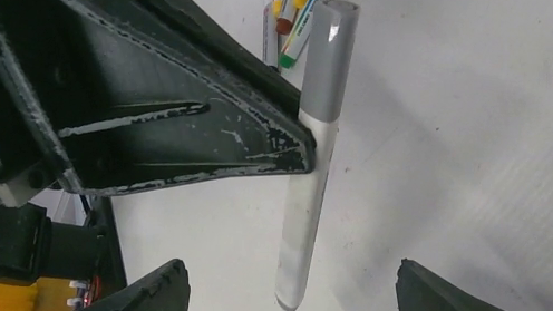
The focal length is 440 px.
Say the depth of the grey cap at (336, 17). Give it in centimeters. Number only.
11
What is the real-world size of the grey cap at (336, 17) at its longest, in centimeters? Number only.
3
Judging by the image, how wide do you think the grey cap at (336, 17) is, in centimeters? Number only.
1
